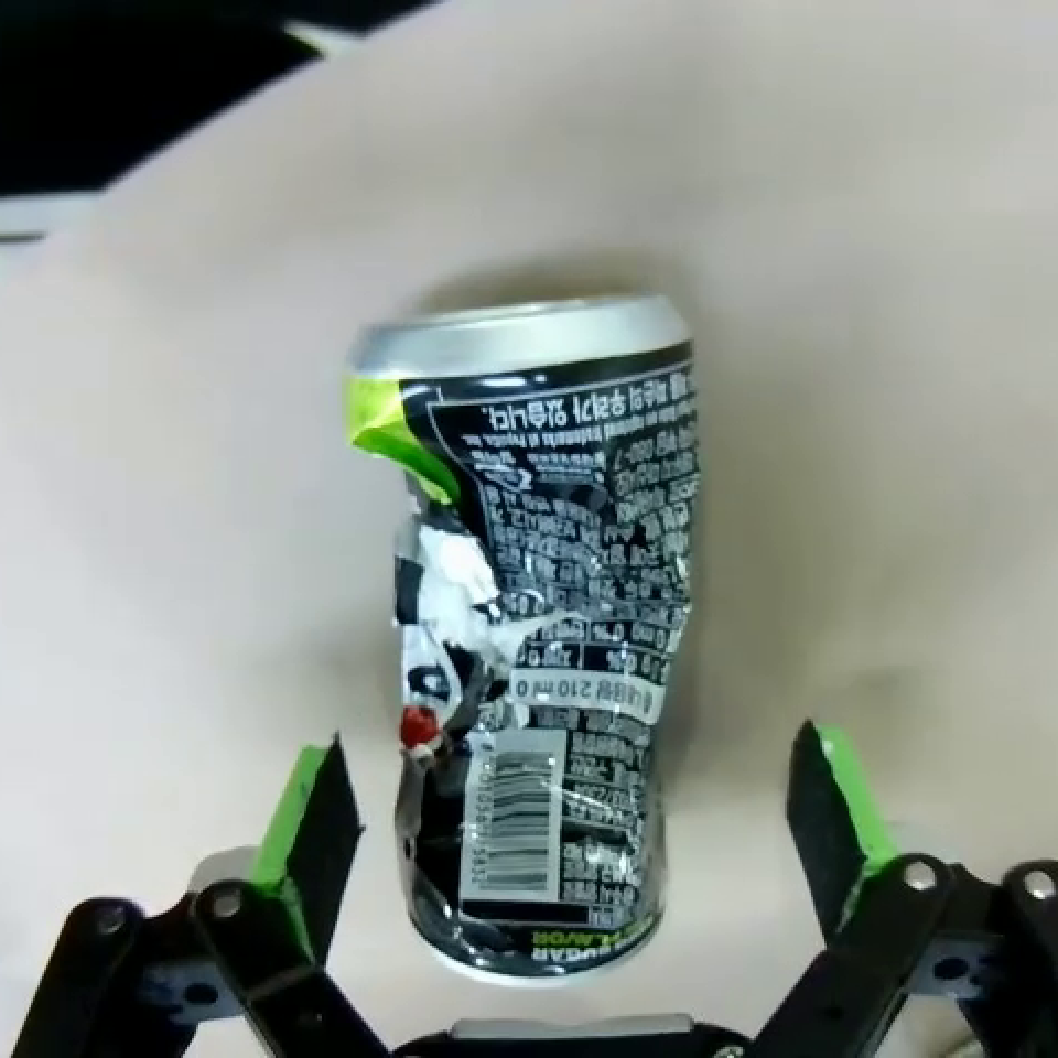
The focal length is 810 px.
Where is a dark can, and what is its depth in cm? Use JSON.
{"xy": [532, 640], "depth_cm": 11.3}
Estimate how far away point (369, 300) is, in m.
0.139
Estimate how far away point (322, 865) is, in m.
0.119
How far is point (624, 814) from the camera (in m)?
0.118
